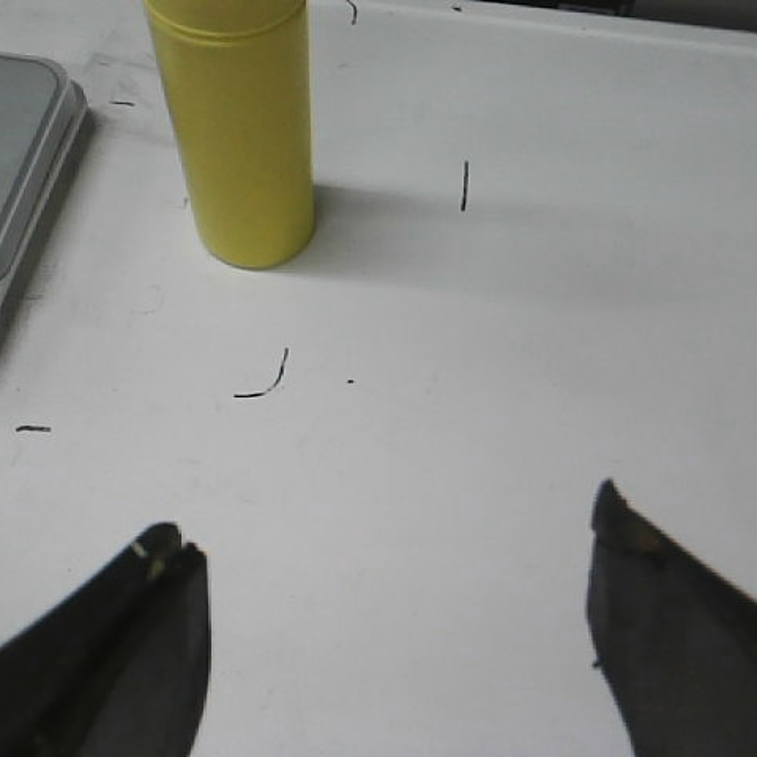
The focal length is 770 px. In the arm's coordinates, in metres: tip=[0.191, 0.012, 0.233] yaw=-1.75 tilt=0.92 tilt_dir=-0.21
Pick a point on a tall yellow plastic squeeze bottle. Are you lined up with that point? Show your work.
Tall yellow plastic squeeze bottle: at (231, 55)
Where the gripper would land, going straight down: (378, 744)
Offset right in the image: about -0.057 m
Offset up in the image: about 0.222 m
Image right, in the arm's axes = (cos(yaw), sin(yaw)) = (cos(-1.75), sin(-1.75)) = (-0.178, -0.984)
Image up, in the arm's axes = (-sin(yaw), cos(yaw)) = (0.984, -0.178)
Move = offset right * image right + offset up * image up = -0.057 * (-0.178, -0.984) + 0.222 * (0.984, -0.178) = (0.229, 0.017) m
Target = tip + move = (0.191, 0.012) + (0.229, 0.017) = (0.420, 0.029) m
Length of the move = sqrt(0.229^2 + 0.017^2) = 0.230 m
Lined up (within 0.02 m)? 0.230 >= 0.02, so no
